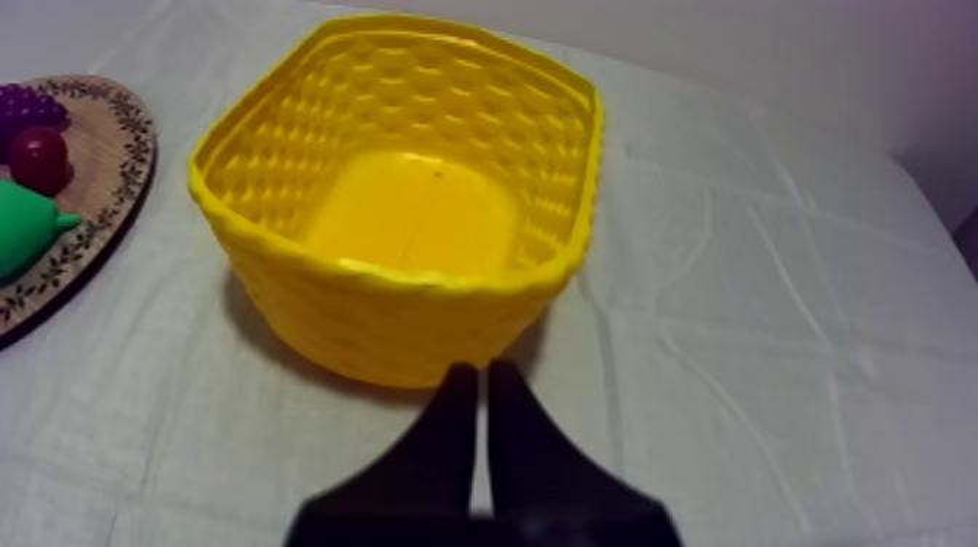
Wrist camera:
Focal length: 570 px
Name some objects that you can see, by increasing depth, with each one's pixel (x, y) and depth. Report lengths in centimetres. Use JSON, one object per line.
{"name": "red toy fruit", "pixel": [38, 157], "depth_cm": 28.0}
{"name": "round wooden plate", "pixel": [109, 137], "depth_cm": 34.1}
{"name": "yellow plastic basket", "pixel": [399, 200], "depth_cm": 37.2}

